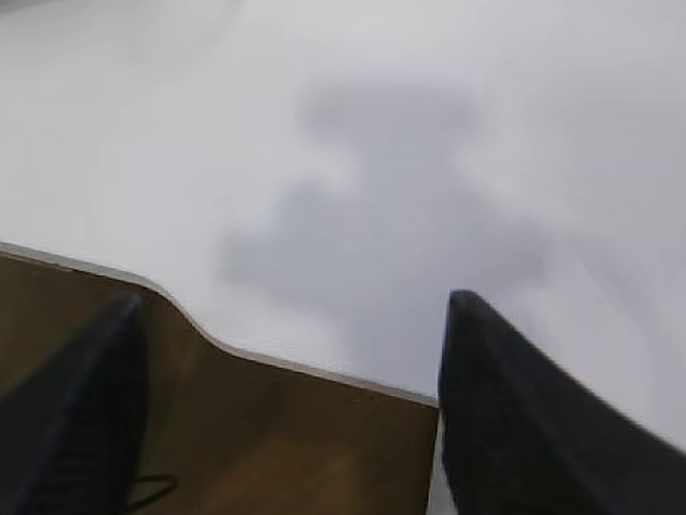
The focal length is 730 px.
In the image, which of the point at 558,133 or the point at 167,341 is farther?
the point at 167,341

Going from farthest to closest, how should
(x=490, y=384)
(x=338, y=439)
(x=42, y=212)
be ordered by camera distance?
(x=338, y=439) → (x=42, y=212) → (x=490, y=384)

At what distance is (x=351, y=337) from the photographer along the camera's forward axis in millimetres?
402

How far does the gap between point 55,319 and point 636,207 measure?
0.89m

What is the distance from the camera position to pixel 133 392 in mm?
110

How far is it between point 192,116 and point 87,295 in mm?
745

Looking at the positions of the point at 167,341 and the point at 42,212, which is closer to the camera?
the point at 42,212

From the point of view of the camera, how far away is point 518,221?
0.44 m

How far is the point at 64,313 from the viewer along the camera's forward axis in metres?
1.09

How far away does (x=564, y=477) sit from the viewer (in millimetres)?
77

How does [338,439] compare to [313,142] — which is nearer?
[313,142]

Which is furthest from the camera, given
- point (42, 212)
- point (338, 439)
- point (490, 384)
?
point (338, 439)

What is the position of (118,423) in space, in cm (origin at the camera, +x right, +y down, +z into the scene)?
(-3.1, 2.3, 10.3)

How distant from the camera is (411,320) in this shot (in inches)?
16.14

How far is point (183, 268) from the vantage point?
40.5 centimetres

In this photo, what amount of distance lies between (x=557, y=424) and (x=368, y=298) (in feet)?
1.07

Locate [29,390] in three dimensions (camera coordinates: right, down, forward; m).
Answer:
(-0.038, 0.016, 0.089)

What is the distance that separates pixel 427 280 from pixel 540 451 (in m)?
0.34

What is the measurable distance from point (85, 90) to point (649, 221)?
35.0 cm

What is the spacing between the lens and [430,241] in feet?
1.40

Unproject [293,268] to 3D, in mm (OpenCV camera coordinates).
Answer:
(-28, 6, 412)

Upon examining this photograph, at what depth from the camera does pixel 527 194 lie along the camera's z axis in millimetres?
446

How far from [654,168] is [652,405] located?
14.5cm
